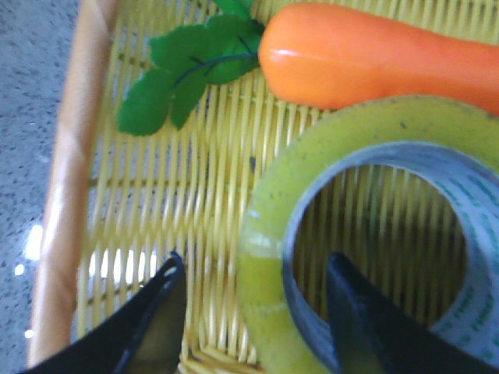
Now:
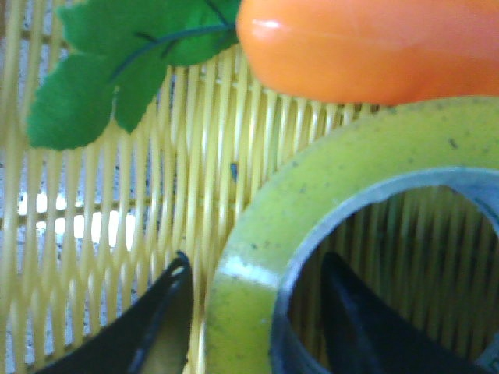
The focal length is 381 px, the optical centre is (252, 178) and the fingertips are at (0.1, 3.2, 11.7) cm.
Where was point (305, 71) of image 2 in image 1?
[306, 84]
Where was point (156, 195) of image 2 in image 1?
[194, 180]
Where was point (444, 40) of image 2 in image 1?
[399, 62]
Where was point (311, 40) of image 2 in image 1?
[310, 61]
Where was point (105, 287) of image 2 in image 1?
[156, 245]
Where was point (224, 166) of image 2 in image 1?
[245, 160]
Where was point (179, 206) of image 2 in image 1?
[210, 189]
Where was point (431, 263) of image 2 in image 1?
[406, 237]
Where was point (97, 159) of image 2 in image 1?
[156, 147]
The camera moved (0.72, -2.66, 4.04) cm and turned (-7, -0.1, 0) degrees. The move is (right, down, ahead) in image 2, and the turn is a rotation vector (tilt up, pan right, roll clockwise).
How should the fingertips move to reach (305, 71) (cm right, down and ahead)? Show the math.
In image 1: (306, 84)
Lens distortion: small
Corrected for the turn = (306, 84) rotated by (7, 0.1, 0) degrees = (309, 33)
Parallax in y = 33 - 71 = -38 px
Pixels from centre = 33 - 178 = -145 px
Depth = (focal length · move down - pixels from centre · move ahead) / parallax = (381 · (-2.66) - (-145) · 4.04) / (-38) = (-1013.46 - (-585.8)) / (-38) = -427.66 / (-38) = 11.3 cm
Right of the camera = (x - centre x) · depth / focal length = (305 - 252) · 11.3 / 381 = 1.6 cm
Down from the camera = (y - centre y) · depth / focal length = (71 - 178) · 11.3 / 381 = -3.2 cm
Offset = (right, down, depth) - fingertips = (1.6, -3.2, 11.3) - (0.1, 3.2, 11.7) = (1.5, -6.4, -0.4) cm
Would the fingertips close on that exact spot? no
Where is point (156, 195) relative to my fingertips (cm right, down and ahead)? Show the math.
In image 1: (194, 180)
Lens distortion: small
Corrected for the turn = (194, 180) rotated by (7, 0.1, 0) degrees = (194, 133)
Parallax in y = 133 - 195 = -62 px
Pixels from centre = 133 - 178 = -45 px
Depth = (focal length · move down - pixels from centre · move ahead) / parallax = (381 · (-2.66) - (-45) · 4.04) / (-62) = (-1013.46 - (-181.8)) / (-62) = -831.66 / (-62) = 13.4 cm
Right of the camera = (x - centre x) · depth / focal length = (156 - 252) · 13.4 / 381 = -3.4 cm
Down from the camera = (y - centre y) · depth / focal length = (195 - 178) · 13.4 / 381 = 0.6 cm
Offset = (right, down, depth) - fingertips = (-3.4, 0.6, 13.4) - (0.1, 3.2, 11.7) = (-3.5, -2.6, 1.7) cm
Would the fingertips close on that exact spot? no
